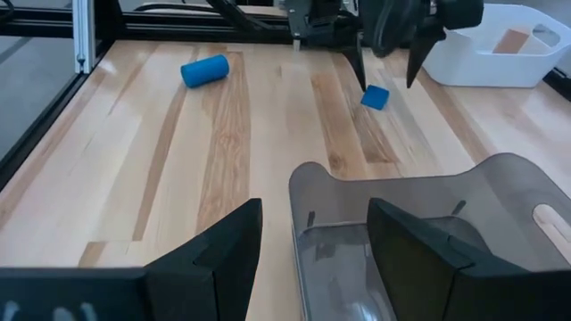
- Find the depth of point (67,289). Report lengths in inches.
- The camera is 1.4 in from point (67,289).
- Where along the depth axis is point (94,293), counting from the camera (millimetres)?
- About 35 mm from the camera.
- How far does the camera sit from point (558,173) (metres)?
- About 0.336 m from the camera.
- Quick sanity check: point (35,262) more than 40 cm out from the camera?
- no
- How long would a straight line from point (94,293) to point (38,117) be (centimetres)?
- Roughly 41.4 cm in a straight line.
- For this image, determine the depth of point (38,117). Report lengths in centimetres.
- It's about 33.9 cm away.
